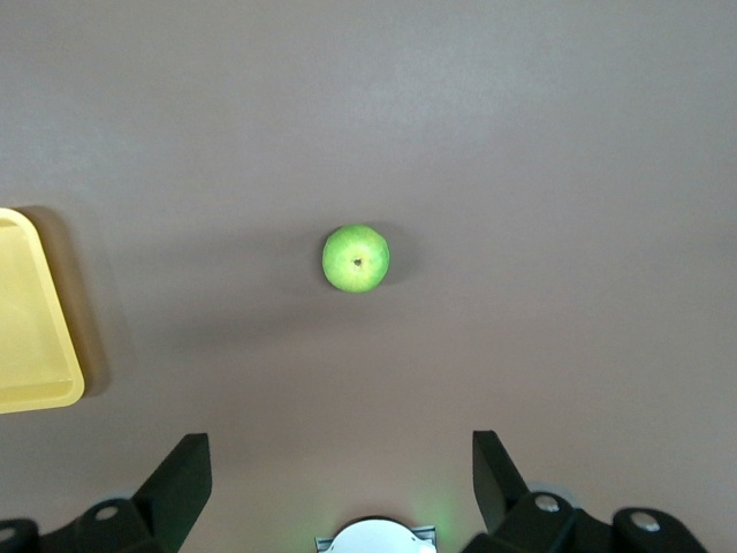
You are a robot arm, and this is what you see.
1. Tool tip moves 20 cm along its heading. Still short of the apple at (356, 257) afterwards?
yes
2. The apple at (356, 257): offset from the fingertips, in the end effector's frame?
0.3 cm to the left, 4.4 cm up and 34.4 cm forward
